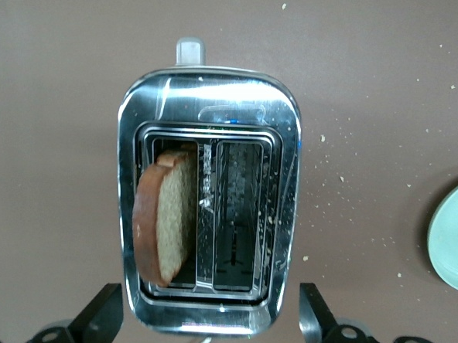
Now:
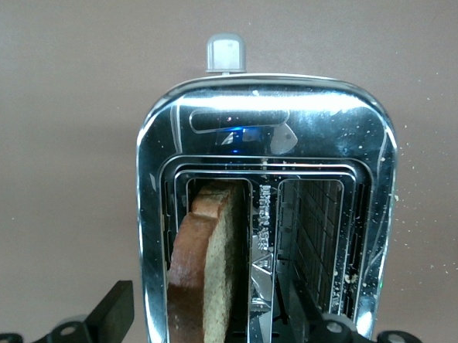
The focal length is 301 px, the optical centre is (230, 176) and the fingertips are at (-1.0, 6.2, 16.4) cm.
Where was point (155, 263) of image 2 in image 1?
[129, 201]
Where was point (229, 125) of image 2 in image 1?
[182, 101]
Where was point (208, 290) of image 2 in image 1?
[162, 214]
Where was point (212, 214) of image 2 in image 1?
[170, 164]
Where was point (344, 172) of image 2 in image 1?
[264, 138]
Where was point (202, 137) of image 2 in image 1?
[164, 109]
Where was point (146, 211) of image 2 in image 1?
[123, 161]
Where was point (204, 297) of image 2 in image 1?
[158, 217]
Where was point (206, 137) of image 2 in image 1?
[166, 108]
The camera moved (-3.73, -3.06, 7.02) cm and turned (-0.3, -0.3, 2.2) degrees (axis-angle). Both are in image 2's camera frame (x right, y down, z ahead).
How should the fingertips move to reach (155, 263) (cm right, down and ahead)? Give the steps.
In image 1: (129, 201)
Lens distortion: small
Corrected for the turn = (129, 201) rotated by (0.3, 0.3, -2.2) degrees = (132, 203)
Shift in y = 203 − 263 = -60 px
Pixels from centre = 203 − 176 = 27 px
Depth = (focal length × move down − pixels from centre × move ahead) ÷ shift = (301 × (-3.06) − 27 × 7.02) ÷ (-60) = (-921.06 − 189.54) ÷ (-60) = -1110.6 ÷ (-60) = 18.5 cm
Right of the camera = (x − centre x) × depth ÷ focal length = (155 − 230) × 18.5 ÷ 301 = -4.6 cm
Down from the camera = (y − centre y) × depth ÷ focal length = (263 − 176) × 18.5 ÷ 301 = 5.3 cm
From the fingertips = (right, down, depth) − fingertips = (-4.6, 5.3, 18.5) − (-1.0, 6.2, 16.4) = (-3.6, -0.9, 2.1) cm
Is that point where the fingertips would close? no
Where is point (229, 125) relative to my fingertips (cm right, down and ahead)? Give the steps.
In image 1: (182, 101)
Lens distortion: small
Corrected for the turn = (182, 101) rotated by (0.3, 0.3, -2.2) degrees = (181, 101)
Shift in x = 181 − 229 = -48 px
Pixels from centre = 181 − 230 = -49 px
Depth = (focal length × move right − pixels from centre × move ahead) ÷ shift = (301 × (-3.73) − (-49) × 7.02) ÷ (-48) = (-1122.73 − (-343.98)) ÷ (-48) = -778.75 ÷ (-48) = 16.2 cm
Right of the camera = (x − centre x) × depth ÷ focal length = (229 − 230) × 16.2 ÷ 301 = -0.1 cm
Down from the camera = (y − centre y) × depth ÷ focal length = (125 − 176) × 16.2 ÷ 301 = -2.7 cm
From the fingertips = (right, down, depth) − fingertips = (-0.1, -2.7, 16.2) − (-1.0, 6.2, 16.4) = (0.9, -8.9, -0.2) cm
Is that point where the fingertips would close? no
